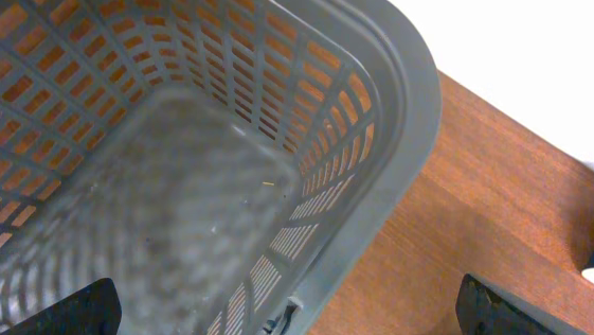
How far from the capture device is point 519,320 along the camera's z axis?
7.0cm

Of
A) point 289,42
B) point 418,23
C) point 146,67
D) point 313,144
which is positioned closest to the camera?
point 289,42

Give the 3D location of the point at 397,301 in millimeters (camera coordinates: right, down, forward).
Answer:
(125, 167, 424)

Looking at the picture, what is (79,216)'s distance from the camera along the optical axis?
1.263ft

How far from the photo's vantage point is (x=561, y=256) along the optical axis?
1.488ft

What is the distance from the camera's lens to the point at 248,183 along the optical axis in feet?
1.358

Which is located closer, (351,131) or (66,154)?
(351,131)

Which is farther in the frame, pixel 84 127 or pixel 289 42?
pixel 84 127

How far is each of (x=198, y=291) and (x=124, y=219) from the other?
4.65 inches

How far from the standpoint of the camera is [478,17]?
0.405 meters

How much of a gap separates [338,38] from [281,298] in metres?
0.134

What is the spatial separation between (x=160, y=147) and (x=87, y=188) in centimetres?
9.4

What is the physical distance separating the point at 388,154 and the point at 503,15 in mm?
338

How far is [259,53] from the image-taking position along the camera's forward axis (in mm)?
261

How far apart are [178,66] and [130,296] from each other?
0.863 ft

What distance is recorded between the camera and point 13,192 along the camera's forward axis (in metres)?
0.327

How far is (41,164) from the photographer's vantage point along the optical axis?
0.339 metres

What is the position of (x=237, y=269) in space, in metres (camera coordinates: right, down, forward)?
(-0.068, 0.117, 0.389)

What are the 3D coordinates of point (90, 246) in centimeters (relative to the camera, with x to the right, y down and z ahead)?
(-23.3, 8.9, 37.9)

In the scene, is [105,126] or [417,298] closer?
[105,126]

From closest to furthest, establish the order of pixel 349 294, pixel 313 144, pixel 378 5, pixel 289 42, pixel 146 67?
1. pixel 378 5
2. pixel 289 42
3. pixel 313 144
4. pixel 146 67
5. pixel 349 294

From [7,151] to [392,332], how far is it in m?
0.446

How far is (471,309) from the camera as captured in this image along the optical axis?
0.087 meters
